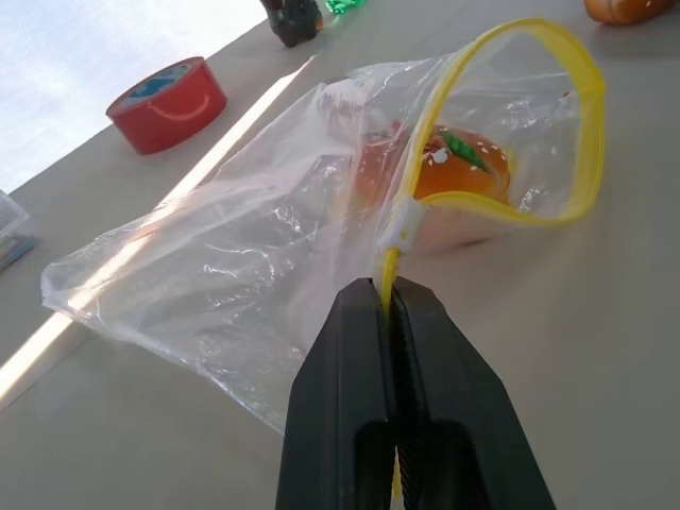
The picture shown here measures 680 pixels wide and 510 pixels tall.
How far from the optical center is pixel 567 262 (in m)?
0.143

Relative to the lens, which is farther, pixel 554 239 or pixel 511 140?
pixel 511 140

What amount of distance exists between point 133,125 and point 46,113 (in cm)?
41.0

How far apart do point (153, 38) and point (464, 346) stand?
882 mm

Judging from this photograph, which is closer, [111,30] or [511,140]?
[511,140]

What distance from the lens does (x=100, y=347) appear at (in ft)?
0.721

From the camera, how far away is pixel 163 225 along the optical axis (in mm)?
282

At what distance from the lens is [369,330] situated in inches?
2.87

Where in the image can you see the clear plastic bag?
(244, 266)

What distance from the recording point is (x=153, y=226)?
28.9 cm

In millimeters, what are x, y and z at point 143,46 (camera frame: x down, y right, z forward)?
(-383, -350, 754)

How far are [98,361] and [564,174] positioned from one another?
0.782 feet

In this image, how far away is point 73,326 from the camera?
0.246 metres

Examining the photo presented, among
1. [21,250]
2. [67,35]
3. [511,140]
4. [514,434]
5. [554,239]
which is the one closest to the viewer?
[514,434]

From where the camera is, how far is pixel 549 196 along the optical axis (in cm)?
17.5

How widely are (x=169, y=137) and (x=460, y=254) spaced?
0.352 meters

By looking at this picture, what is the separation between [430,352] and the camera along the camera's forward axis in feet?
0.223

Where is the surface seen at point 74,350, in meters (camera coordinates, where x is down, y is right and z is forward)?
(0.051, -0.144, 0.229)
